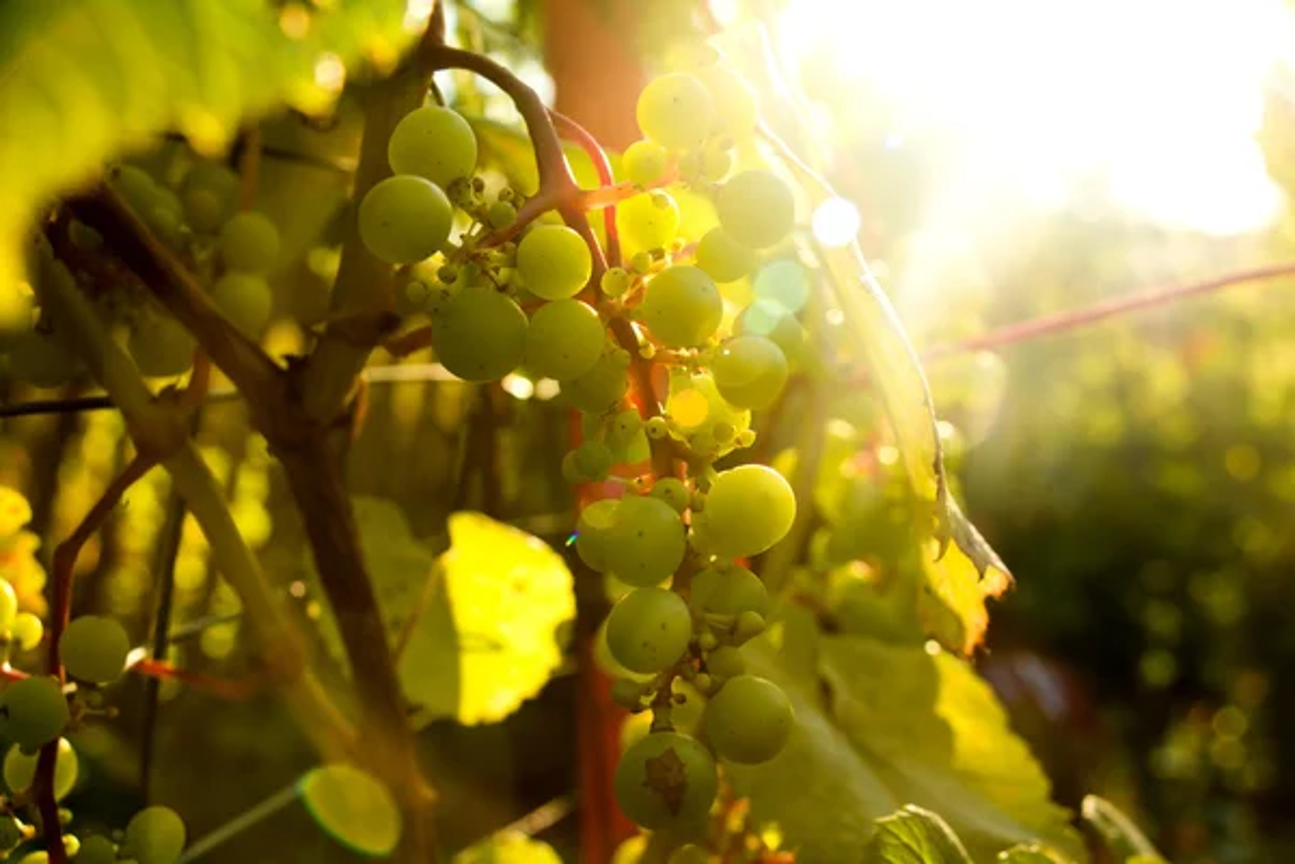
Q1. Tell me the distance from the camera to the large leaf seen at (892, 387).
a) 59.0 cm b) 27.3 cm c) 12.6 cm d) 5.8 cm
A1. b

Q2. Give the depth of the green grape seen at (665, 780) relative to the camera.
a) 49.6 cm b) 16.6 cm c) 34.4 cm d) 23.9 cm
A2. d

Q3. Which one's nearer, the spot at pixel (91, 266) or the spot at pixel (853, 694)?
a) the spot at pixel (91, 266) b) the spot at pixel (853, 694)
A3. a

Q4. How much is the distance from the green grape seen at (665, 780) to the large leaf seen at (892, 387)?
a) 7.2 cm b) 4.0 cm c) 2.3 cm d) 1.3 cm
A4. a

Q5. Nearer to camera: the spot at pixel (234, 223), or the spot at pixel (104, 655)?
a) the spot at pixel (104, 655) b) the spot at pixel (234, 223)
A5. a

